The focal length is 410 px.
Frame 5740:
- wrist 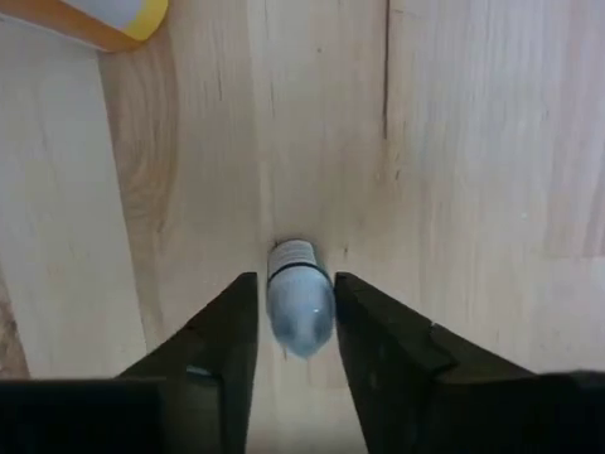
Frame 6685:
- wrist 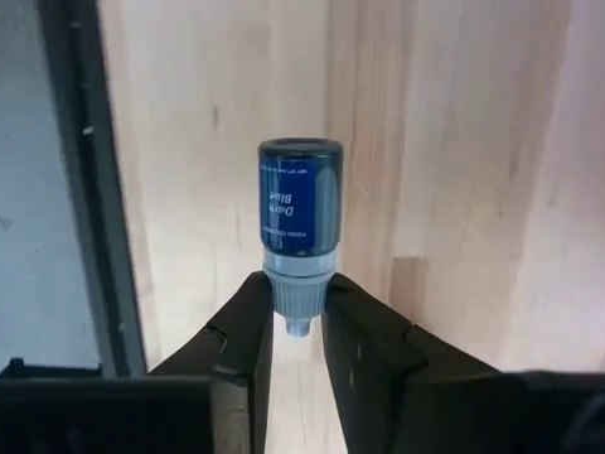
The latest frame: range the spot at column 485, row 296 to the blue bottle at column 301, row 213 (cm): 10
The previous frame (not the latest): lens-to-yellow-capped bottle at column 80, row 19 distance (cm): 8
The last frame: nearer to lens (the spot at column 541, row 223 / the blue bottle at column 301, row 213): blue bottle at column 301, row 213
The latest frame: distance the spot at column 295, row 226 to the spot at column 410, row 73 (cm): 7
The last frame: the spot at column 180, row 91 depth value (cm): 13
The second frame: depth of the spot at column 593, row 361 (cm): 16
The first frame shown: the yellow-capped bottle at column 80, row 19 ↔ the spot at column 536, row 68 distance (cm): 12
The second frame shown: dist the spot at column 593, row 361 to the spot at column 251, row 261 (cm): 13
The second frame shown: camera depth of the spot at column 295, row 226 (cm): 9
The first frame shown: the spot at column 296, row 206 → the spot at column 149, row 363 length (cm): 8
